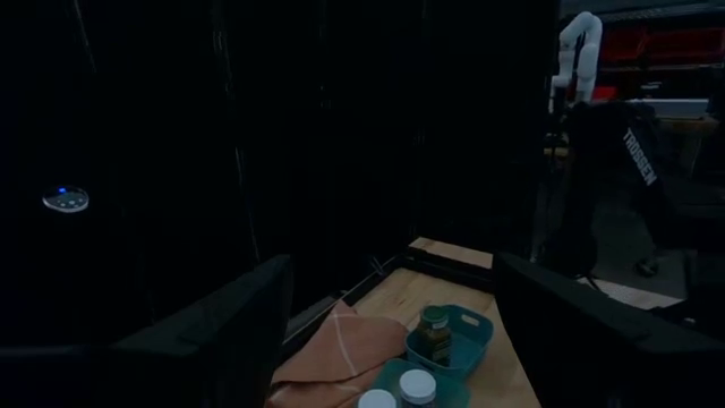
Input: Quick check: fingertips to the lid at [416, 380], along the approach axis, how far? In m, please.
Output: Around 0.265 meters.
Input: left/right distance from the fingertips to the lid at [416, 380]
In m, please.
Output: 0.054 meters right.
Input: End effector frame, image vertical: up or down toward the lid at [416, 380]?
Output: Down.
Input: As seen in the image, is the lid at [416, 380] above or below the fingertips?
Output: Below.
